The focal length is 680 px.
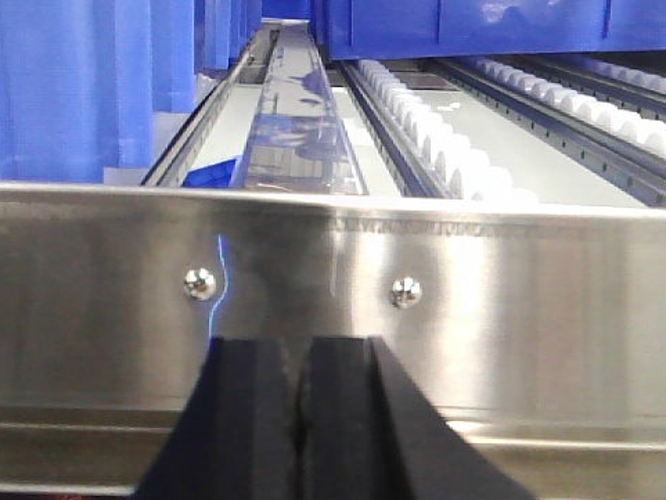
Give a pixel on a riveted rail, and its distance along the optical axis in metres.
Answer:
(292, 290), 0.195 metres

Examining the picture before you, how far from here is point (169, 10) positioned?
1.053 ft

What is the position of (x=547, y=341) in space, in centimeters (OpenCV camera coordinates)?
(6.2, 2.6, 20.7)

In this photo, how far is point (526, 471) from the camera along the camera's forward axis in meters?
0.216

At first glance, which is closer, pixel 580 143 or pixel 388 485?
pixel 388 485

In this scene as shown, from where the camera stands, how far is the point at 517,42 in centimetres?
81.2

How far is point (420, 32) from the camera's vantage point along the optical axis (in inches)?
31.85

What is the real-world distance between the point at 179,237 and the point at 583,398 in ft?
0.418

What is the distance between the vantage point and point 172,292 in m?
0.194

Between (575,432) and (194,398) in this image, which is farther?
(575,432)

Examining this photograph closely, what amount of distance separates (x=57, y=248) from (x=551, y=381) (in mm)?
148

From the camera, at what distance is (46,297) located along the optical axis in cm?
19.3

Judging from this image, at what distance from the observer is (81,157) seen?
22.6 cm

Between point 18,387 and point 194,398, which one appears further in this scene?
point 18,387

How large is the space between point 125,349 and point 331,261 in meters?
0.065

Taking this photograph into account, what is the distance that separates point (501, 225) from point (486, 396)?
52 millimetres

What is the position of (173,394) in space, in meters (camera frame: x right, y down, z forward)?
(-0.046, 0.042, 0.201)

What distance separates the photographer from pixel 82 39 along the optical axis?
0.219 metres
